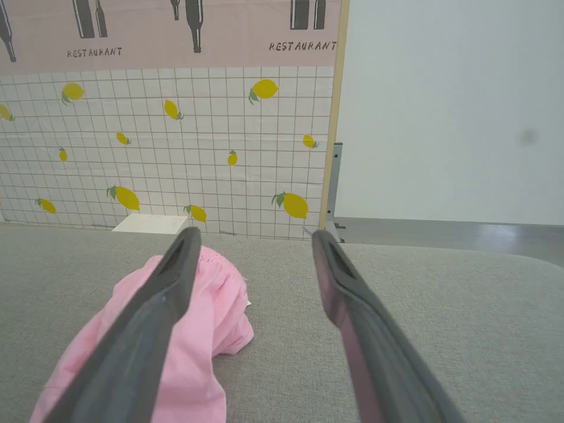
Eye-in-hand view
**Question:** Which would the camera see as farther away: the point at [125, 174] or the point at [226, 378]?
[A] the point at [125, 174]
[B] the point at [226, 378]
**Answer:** A

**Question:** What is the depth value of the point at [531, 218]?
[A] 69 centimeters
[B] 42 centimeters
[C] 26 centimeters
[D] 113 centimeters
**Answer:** D

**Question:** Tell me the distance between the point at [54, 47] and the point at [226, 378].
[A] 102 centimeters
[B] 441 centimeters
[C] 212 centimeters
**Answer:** A

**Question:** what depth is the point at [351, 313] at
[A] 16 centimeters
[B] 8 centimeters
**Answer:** B

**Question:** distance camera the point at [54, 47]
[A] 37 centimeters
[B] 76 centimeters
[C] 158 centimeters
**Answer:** B

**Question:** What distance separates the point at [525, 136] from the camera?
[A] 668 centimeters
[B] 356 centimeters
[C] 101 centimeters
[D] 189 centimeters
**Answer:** C

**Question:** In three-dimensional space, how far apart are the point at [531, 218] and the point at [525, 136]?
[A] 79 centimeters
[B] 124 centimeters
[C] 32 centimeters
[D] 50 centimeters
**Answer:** C

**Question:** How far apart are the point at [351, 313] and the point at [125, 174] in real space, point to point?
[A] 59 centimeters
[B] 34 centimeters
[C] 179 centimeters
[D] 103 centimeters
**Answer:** D

